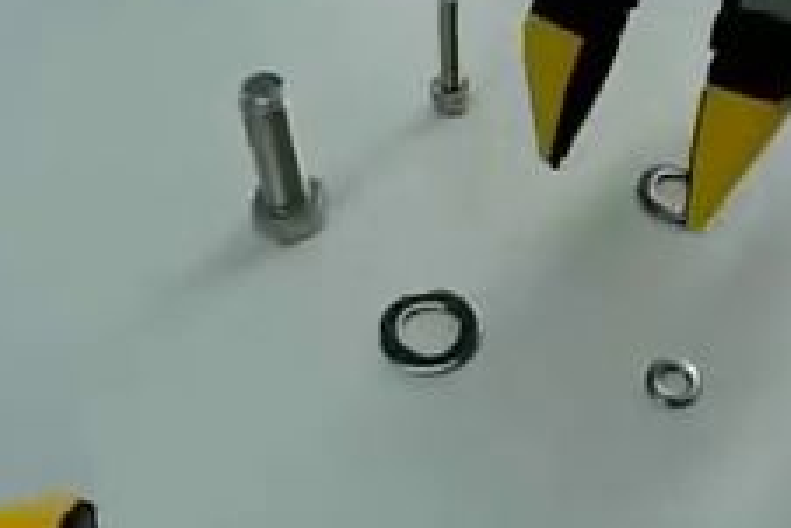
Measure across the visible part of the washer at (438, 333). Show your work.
Real size ~ 3.4 cm
Edge pixels: (379, 333), (477, 333)
Apparent size = 477 - 379 = 98 px
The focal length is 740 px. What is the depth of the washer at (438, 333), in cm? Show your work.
Distance = focal length * real size / apparent size = 740 * 3.4 / 98 = 25.7 cm
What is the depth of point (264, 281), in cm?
27.1
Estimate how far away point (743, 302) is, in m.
0.265
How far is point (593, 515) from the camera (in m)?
0.205
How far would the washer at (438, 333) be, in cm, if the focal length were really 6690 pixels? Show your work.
Distance = focal length * real size / apparent size = 6690 * 3.4 / 98 = 232.1 cm
